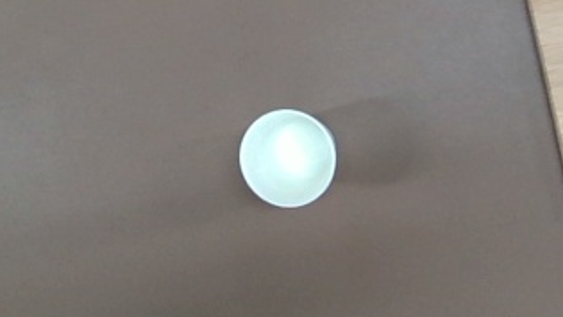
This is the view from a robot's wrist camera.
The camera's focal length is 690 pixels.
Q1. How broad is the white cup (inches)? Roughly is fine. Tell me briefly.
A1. About 3 in.

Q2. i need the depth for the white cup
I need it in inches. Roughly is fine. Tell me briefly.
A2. It's 22 in away.

